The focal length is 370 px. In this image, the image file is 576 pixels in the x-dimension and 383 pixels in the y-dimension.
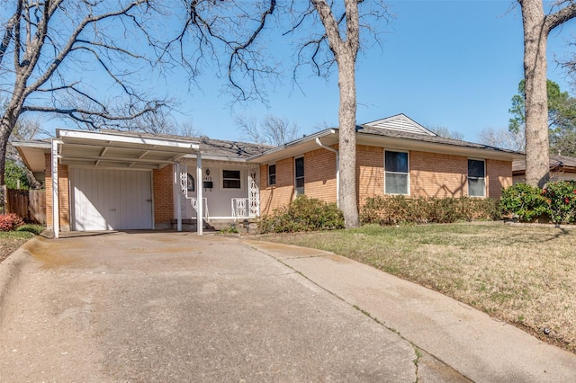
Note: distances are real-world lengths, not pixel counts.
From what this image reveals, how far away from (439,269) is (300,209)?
18.6 feet

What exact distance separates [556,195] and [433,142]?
151 inches

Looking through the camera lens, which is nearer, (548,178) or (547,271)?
(547,271)

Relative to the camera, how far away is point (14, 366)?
2635 millimetres

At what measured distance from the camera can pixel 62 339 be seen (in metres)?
3.04

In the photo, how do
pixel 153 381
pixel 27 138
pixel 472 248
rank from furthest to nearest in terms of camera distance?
pixel 27 138 > pixel 472 248 > pixel 153 381

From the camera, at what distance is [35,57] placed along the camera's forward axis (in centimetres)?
1209

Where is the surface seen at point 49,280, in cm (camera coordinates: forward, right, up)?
(448, -288, -108)

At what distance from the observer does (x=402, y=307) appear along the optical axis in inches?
158

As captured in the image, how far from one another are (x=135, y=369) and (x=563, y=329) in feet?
12.2

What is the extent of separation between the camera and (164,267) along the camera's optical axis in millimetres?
5312

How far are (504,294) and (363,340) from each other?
6.67 feet

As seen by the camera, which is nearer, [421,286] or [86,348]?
[86,348]

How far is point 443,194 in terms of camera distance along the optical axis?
14.0m

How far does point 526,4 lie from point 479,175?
249 inches

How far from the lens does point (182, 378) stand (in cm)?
259

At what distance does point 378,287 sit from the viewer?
465 centimetres

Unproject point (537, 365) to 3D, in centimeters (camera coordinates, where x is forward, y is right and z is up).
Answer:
(295, 198, -138)

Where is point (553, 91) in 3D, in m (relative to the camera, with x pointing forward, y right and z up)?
(30.64, 21.90, 8.26)

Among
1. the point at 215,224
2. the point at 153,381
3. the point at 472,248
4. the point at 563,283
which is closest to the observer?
the point at 153,381

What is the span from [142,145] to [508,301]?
8819 millimetres

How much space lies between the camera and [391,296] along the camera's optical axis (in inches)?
171

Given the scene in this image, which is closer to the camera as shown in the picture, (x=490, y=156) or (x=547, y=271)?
(x=547, y=271)
